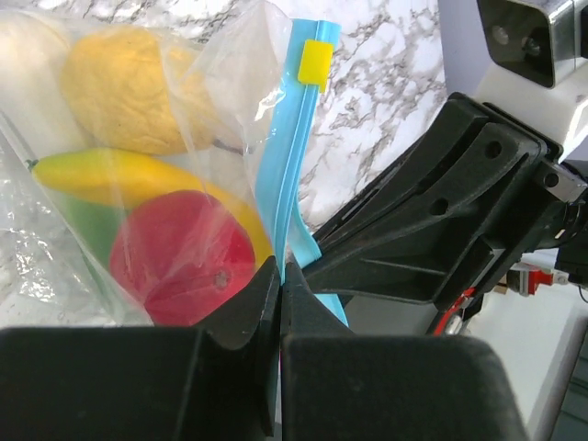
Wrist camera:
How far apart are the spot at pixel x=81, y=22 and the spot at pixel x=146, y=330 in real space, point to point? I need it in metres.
0.315
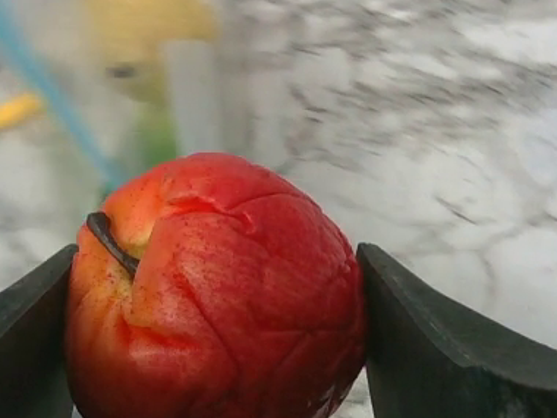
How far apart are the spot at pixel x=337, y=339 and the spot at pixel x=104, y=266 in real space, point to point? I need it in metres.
0.046
